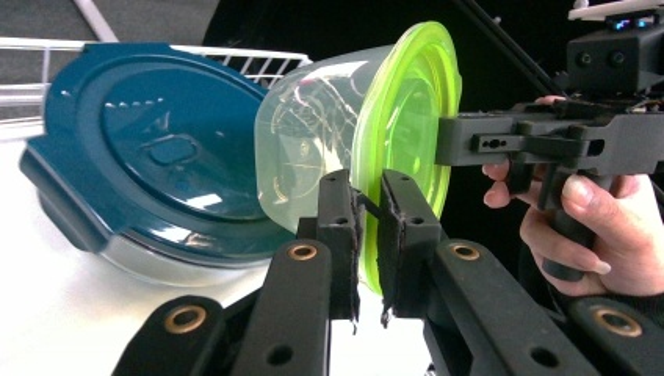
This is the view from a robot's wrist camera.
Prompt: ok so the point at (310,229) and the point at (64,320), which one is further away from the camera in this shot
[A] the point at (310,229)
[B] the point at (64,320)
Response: B

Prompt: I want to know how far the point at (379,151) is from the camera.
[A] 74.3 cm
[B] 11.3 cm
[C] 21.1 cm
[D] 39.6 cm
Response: B

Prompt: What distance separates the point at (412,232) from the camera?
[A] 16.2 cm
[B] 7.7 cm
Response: B

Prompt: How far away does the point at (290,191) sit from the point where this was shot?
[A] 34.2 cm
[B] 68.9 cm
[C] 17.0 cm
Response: C

